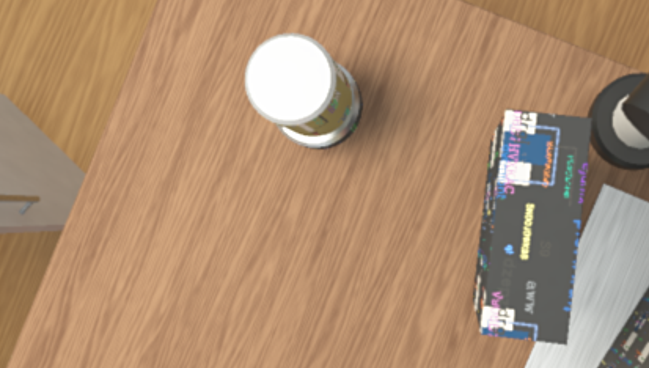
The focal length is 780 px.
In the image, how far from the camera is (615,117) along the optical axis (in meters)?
0.68

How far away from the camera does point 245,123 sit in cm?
78.3

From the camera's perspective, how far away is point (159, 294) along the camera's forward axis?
0.79 meters

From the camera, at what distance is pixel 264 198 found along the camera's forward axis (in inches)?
30.60

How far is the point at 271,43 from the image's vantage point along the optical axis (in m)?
0.63

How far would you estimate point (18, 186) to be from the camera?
53.62 inches

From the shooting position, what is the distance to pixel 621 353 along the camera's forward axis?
67.0 centimetres

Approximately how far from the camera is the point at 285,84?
0.63 m

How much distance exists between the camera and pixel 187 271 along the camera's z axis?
0.79 meters
